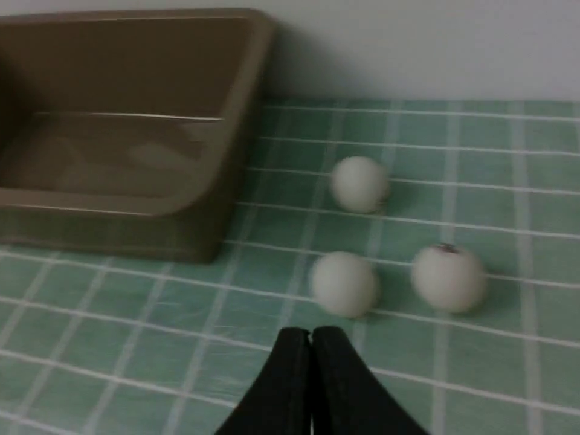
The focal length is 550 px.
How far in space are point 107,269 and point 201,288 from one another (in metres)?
0.083

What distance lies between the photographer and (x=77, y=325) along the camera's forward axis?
40.1 cm

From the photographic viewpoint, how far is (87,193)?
19.90 inches

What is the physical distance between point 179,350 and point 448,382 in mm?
180

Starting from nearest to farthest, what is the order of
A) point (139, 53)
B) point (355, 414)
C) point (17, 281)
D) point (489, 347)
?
point (355, 414) < point (489, 347) < point (17, 281) < point (139, 53)

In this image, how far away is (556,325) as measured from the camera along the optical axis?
366 mm

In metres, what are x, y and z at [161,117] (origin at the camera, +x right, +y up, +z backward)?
(-0.135, 0.104, -0.576)

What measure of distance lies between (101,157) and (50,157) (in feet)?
0.180

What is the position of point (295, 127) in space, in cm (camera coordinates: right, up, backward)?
(0.5, 9.0, -54.7)

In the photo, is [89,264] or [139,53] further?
[139,53]

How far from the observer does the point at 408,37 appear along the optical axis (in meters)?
0.485

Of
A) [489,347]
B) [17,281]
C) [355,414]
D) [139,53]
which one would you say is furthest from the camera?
[139,53]

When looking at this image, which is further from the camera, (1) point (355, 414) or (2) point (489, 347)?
(2) point (489, 347)

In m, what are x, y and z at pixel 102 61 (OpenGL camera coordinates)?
(-0.183, 0.152, -0.540)

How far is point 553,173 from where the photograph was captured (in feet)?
1.509

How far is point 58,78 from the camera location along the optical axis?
564 mm

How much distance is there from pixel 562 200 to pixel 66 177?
0.440 m

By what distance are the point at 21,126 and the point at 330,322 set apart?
0.411m

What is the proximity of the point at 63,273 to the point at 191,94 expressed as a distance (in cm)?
21.8

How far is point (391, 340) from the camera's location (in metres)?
0.369

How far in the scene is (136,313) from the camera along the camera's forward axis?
0.404m

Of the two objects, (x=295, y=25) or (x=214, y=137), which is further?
(x=295, y=25)

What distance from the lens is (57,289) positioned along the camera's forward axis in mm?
429
